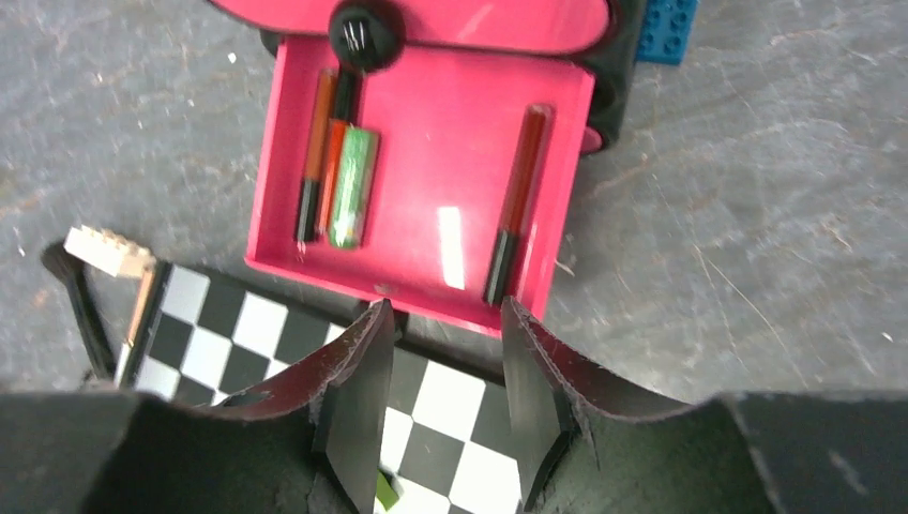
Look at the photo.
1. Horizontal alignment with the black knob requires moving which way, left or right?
Left.
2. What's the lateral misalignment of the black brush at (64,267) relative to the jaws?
34.4cm left.
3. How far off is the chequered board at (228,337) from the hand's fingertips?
23.5cm.
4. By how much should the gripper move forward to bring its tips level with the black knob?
9.3cm.
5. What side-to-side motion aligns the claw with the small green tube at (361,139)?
4.9cm left.
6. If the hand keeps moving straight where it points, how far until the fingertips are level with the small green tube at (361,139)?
13.3cm.
